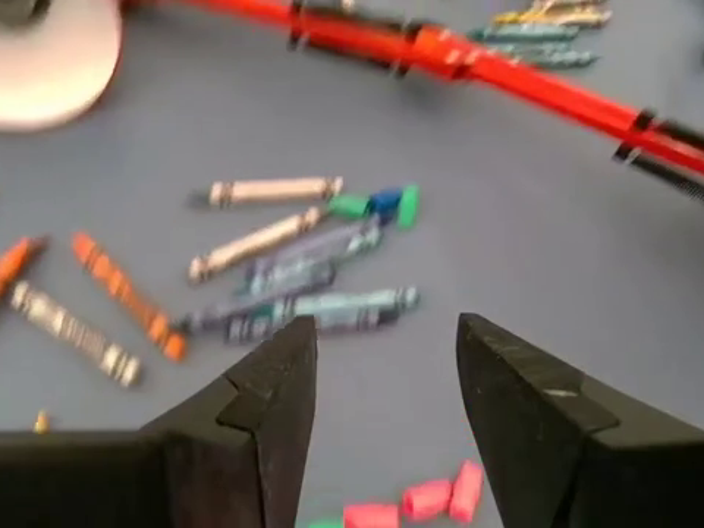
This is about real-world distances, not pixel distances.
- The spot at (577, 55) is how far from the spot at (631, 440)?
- Approx. 39.1 cm
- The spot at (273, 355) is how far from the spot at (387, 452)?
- Approx. 16.7 cm
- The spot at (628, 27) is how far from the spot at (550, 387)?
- Approx. 44.3 cm
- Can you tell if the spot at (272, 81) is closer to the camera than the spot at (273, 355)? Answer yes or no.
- No
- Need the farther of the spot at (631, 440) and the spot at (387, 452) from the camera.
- The spot at (387, 452)
